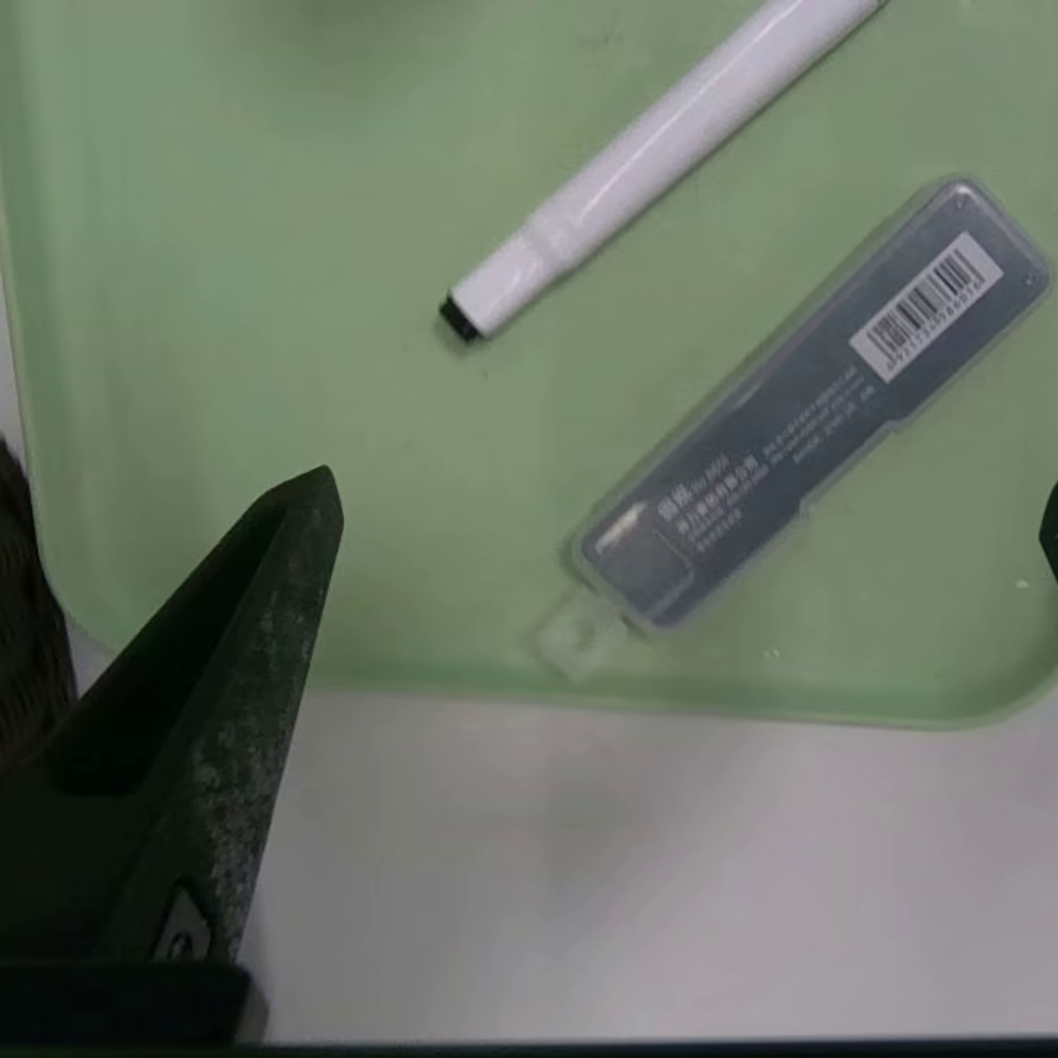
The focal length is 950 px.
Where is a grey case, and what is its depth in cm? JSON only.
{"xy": [811, 403], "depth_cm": 21.8}
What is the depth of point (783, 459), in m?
0.222
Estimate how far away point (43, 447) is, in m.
0.247
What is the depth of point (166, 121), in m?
0.232
